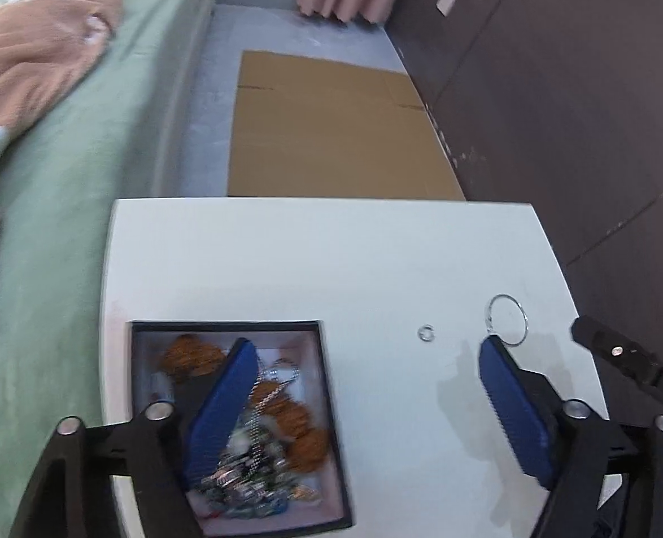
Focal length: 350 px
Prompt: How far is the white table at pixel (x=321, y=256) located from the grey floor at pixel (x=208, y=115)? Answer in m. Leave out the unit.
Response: 0.841

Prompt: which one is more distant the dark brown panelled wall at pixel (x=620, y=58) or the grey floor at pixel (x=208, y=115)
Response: grey floor

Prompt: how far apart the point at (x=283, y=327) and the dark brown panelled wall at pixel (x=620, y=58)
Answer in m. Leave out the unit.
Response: 0.821

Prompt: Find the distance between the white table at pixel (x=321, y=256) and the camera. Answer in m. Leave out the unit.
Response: 0.273

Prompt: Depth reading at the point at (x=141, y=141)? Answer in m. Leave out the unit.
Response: 0.340

